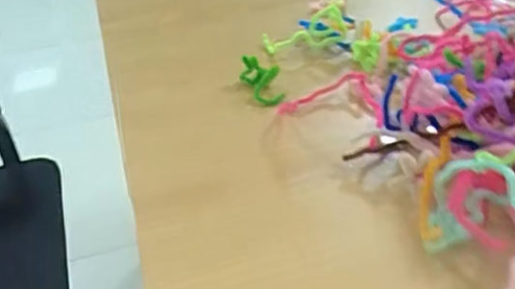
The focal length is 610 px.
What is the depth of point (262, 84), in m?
0.645
